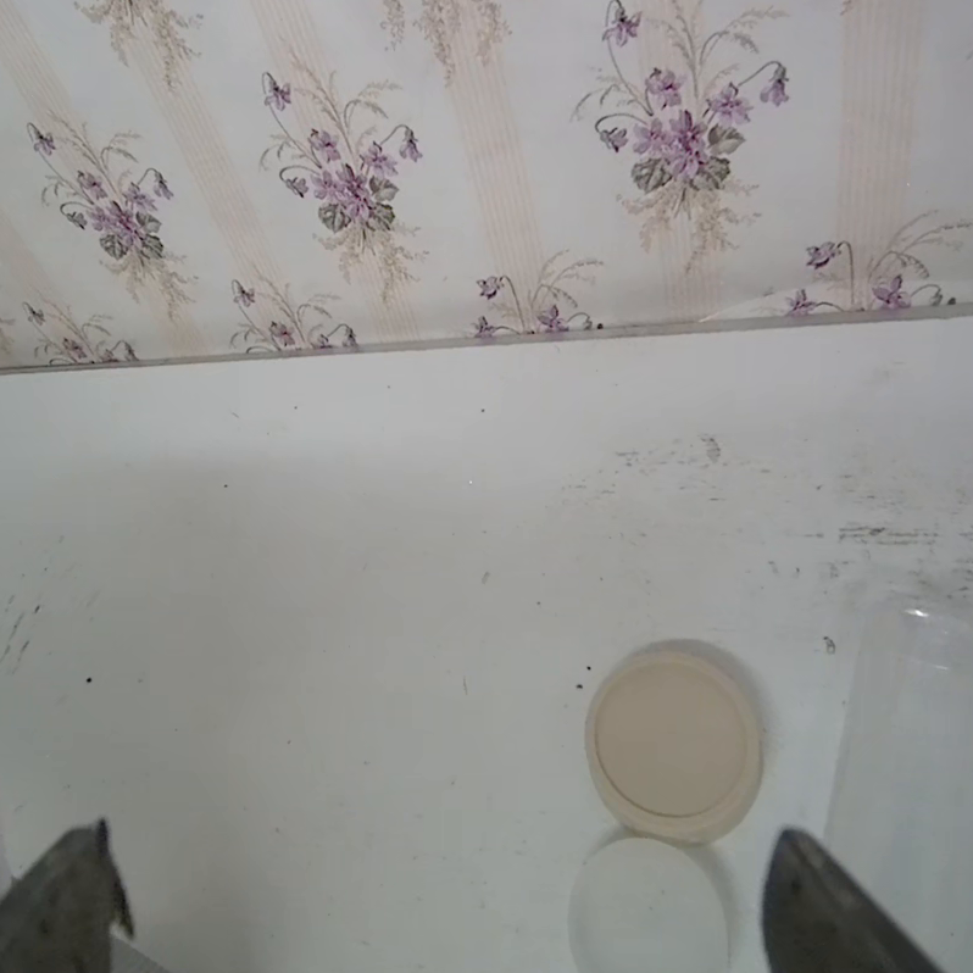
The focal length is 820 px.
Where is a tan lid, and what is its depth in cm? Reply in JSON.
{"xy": [673, 744], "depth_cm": 39.5}
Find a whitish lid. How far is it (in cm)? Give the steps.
Location: (649, 921)
Edge pixels: (571, 935), (728, 935)
Apparent size = 728 − 571 = 157 px
Actual size ≈ 6.6 cm
Depth = focal length × actual size / apparent size = 820 × 6.6 / 157 = 34.5 cm
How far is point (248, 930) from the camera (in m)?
0.40
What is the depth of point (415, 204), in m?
0.61
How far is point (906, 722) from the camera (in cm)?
37.5
